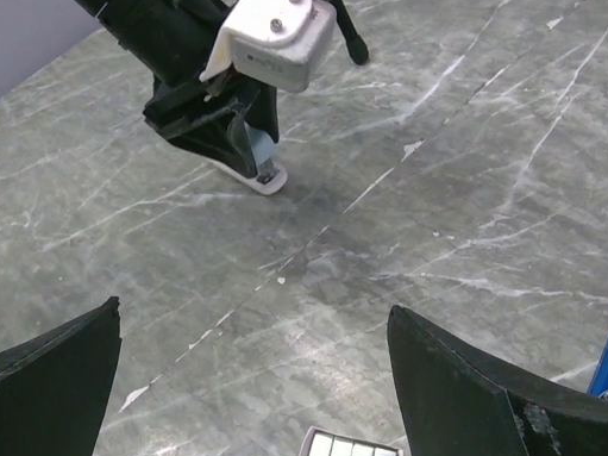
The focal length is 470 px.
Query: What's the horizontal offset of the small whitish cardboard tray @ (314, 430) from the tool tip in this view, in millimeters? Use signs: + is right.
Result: 33
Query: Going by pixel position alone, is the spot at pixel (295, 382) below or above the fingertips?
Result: below
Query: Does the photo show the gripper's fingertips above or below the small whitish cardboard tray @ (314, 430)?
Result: above
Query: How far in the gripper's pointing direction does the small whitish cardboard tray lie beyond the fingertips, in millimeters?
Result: 24
